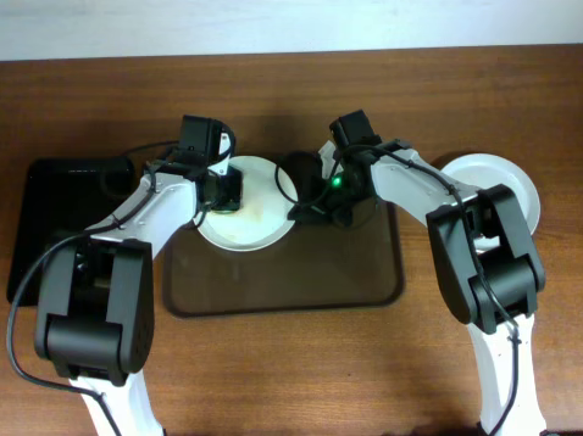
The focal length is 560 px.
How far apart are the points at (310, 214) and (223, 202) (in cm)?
13.9
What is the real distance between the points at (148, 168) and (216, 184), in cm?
15.1
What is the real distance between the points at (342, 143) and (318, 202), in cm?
10.0
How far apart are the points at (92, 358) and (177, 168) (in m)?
0.276
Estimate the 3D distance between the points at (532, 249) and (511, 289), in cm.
4.7
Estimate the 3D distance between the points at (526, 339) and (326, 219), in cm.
38.5
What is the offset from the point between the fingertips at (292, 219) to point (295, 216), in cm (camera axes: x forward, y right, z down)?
-1.2, 0.7, -0.6
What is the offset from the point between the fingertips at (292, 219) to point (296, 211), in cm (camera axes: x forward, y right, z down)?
-1.2, 0.9, -1.5
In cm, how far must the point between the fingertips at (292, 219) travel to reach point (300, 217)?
3.6
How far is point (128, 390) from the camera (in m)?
0.565
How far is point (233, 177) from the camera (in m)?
0.879
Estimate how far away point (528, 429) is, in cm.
66.2
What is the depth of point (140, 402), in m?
0.617
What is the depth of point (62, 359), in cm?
51.4
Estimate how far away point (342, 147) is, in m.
0.853
